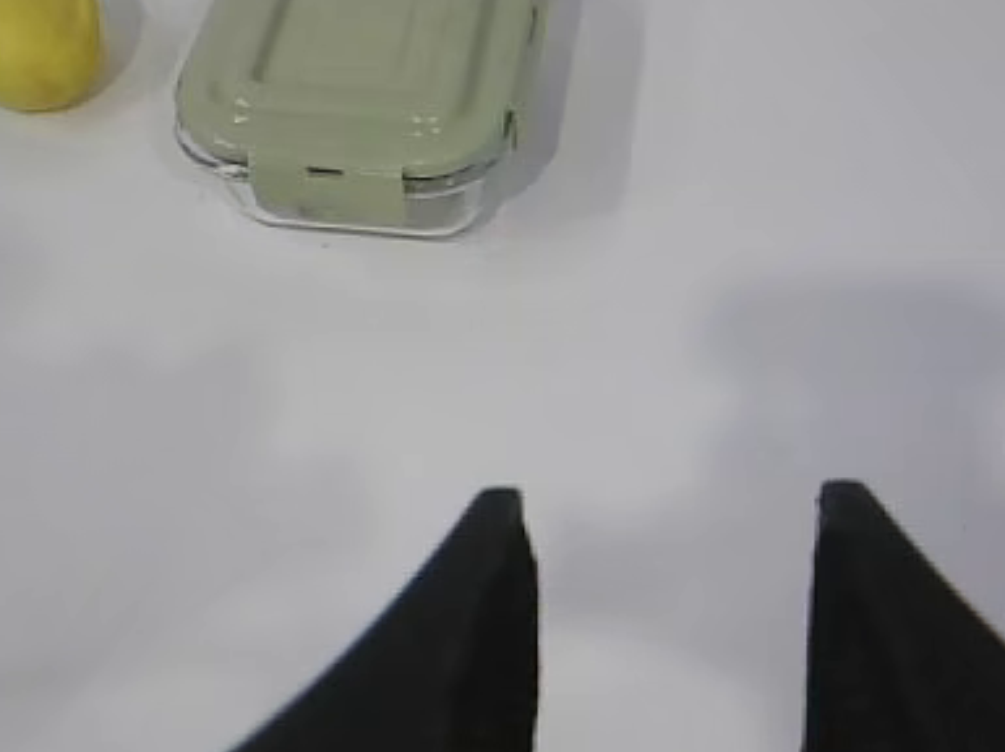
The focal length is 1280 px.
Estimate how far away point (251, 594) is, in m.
0.361
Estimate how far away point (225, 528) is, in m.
0.372
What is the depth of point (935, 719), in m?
0.080
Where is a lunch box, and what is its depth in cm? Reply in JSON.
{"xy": [366, 40], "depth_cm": 41.2}
